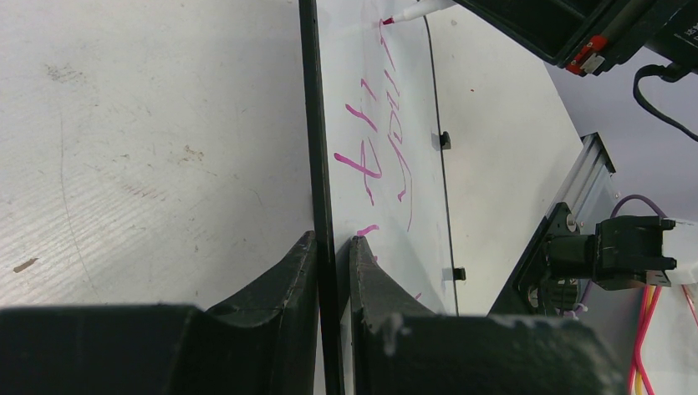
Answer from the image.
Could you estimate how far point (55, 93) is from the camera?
About 0.241 m.
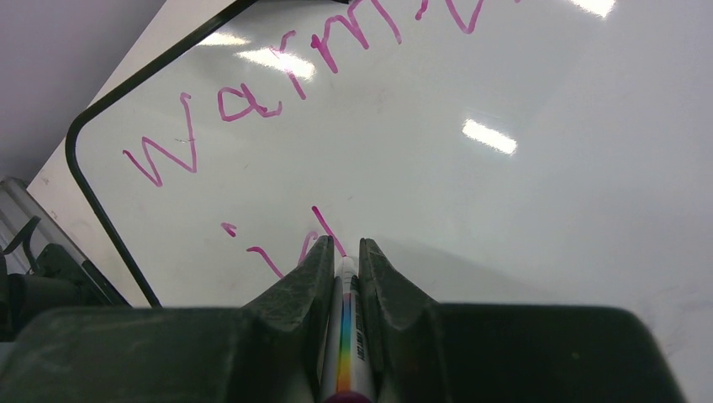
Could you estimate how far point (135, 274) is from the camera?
About 0.209 m.
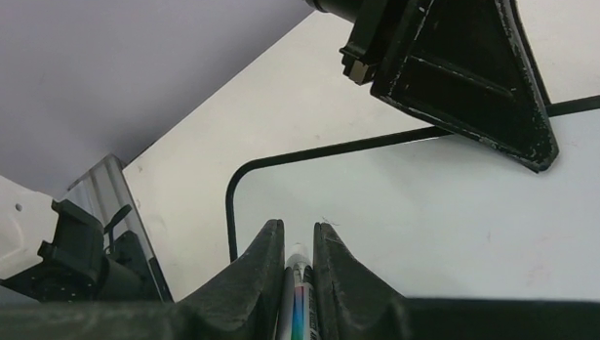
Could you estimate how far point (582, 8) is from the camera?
About 0.450 m.
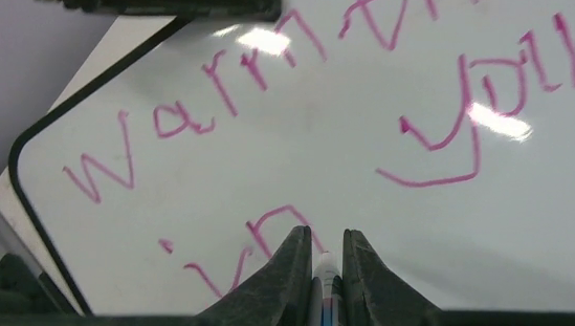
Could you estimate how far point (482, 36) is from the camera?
About 0.189 m.
